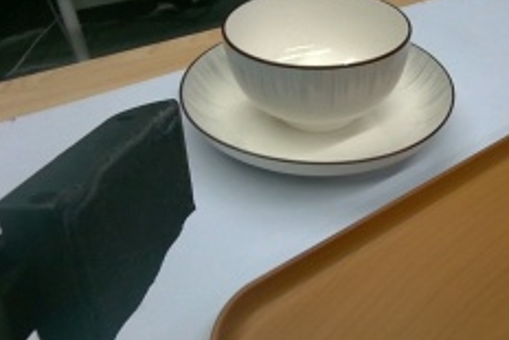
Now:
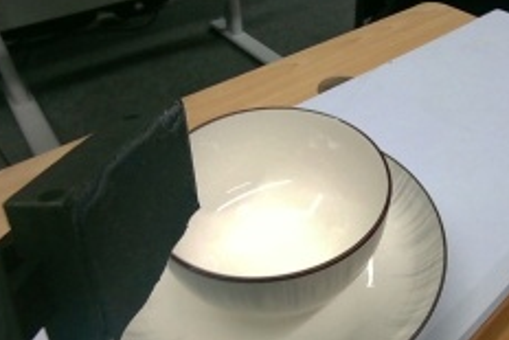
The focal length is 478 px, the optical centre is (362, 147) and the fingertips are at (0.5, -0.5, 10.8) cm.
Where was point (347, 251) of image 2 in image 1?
[370, 59]
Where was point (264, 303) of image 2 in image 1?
[309, 94]
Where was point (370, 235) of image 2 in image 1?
[391, 53]
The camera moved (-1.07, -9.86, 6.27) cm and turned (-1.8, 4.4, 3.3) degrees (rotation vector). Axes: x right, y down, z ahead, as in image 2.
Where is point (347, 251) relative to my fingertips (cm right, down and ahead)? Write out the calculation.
In image 1: (370, 59)
Lens distortion: small
With the camera's turn undone = (370, 59) rotated by (1.8, -4.4, -3.3) degrees = (328, 44)
Parallax in y = 44 - 251 = -207 px
Pixels from centre = 44 - 147 = -103 px
Depth = (focal length * move down - pixels from centre * move ahead) / parallax = (478 * (-9.86) - (-103) * 6.27) / (-207) = (-4713.08 - (-645.81)) / (-207) = -4067.27 / (-207) = 19.6 cm
Right of the camera = (x - centre x) * depth / focal length = (347 - 362) * 19.6 / 478 = -0.6 cm
Down from the camera = (y - centre y) * depth / focal length = (251 - 147) * 19.6 / 478 = 4.3 cm
From the fingertips = (right, down, depth) - fingertips = (-0.6, 4.3, 19.6) - (0.5, -0.5, 10.8) = (-1.1, 4.8, 8.8) cm
Between the fingers? no
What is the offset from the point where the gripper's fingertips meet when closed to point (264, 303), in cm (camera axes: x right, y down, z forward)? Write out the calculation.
In image 1: (309, 94)
Lens distortion: small
With the camera's turn undone = (309, 94) rotated by (1.8, -4.4, -3.3) degrees = (268, 82)
Parallax in y = 82 - 303 = -221 px
Pixels from centre = 82 - 147 = -65 px
Depth = (focal length * move down - pixels from centre * move ahead) / parallax = (478 * (-9.86) - (-65) * 6.27) / (-221) = (-4713.08 - (-407.55)) / (-221) = -4305.53 / (-221) = 19.5 cm
Right of the camera = (x - centre x) * depth / focal length = (264 - 362) * 19.5 / 478 = -4.0 cm
Down from the camera = (y - centre y) * depth / focal length = (303 - 147) * 19.5 / 478 = 6.4 cm
From the fingertips = (right, down, depth) - fingertips = (-4.0, 6.4, 19.5) - (0.5, -0.5, 10.8) = (-4.5, 6.9, 8.7) cm
Between the fingers? no
